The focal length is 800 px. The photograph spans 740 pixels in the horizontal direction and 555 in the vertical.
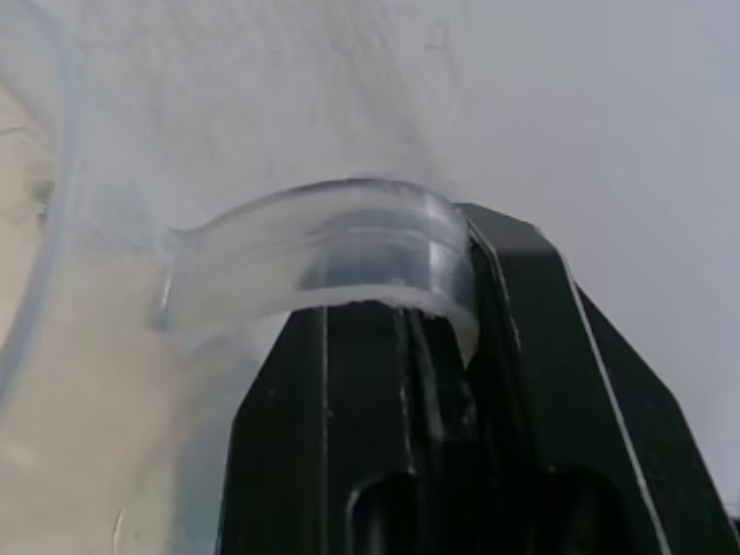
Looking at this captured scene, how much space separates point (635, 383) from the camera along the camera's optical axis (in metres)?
0.068

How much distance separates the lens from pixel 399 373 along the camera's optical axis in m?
0.065

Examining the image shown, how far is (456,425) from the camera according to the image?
66 mm

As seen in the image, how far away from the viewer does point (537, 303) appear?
0.070 metres

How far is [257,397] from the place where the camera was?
66mm

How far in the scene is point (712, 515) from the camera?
0.205 ft

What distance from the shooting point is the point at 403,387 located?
6.4 centimetres

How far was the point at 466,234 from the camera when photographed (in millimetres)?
80

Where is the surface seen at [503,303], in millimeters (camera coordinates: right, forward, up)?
(11, 69, -2)

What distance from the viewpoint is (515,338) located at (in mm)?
66
